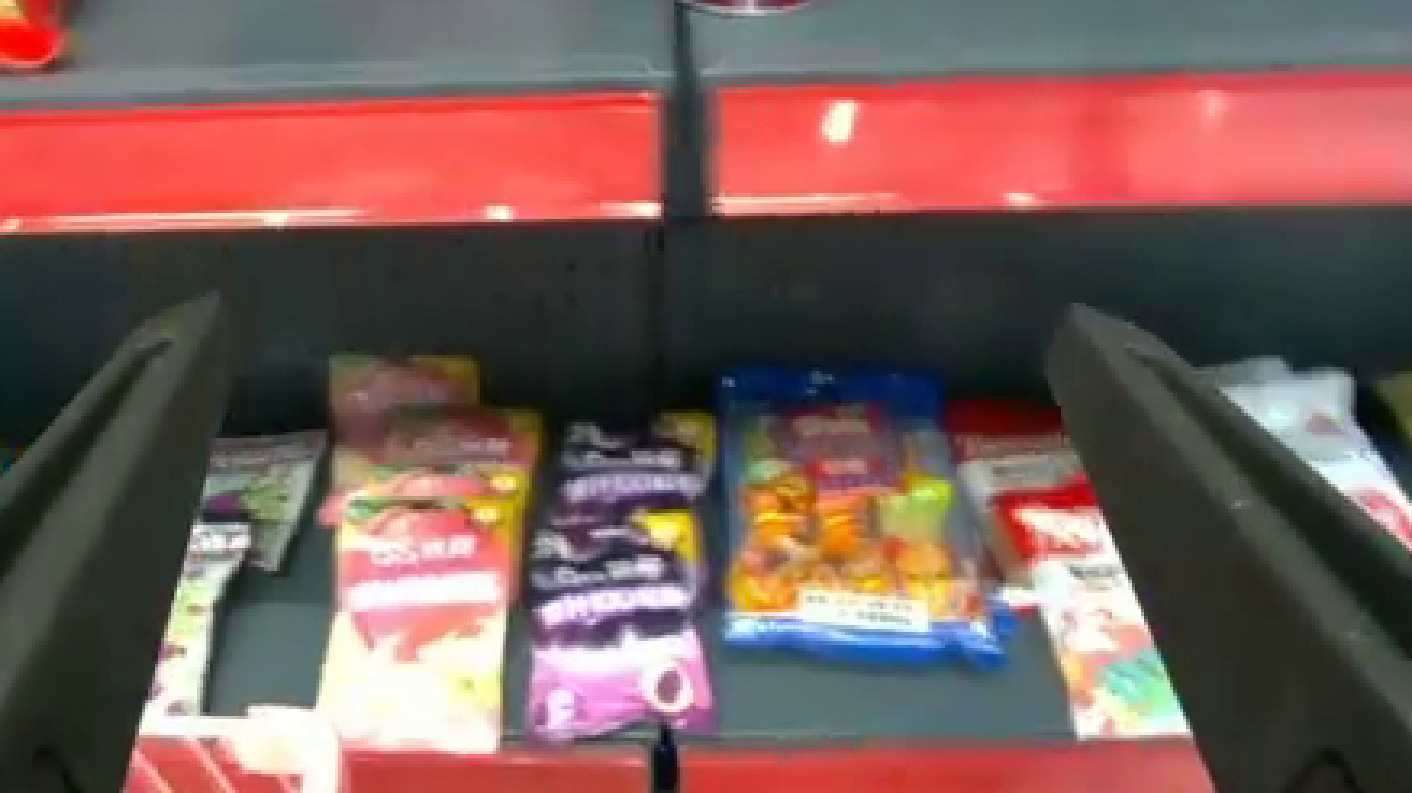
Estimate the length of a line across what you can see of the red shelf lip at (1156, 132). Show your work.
Actual span: about 4.1 cm
Edge pixels: (1156, 75), (1158, 208)
Apparent span = sqrt((1158 - 1156)^2 + (208 - 75)^2) = 133 px
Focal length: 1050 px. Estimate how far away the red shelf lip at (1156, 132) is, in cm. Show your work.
Depth = focal length * actual span / apparent span = 1050 * 4.1 / 133 = 32.4 cm
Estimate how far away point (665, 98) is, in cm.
33.0
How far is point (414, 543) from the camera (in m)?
0.68
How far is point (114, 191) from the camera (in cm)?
34.9
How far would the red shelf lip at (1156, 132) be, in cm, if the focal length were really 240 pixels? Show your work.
Depth = focal length * actual span / apparent span = 240 * 4.1 / 133 = 7.4 cm
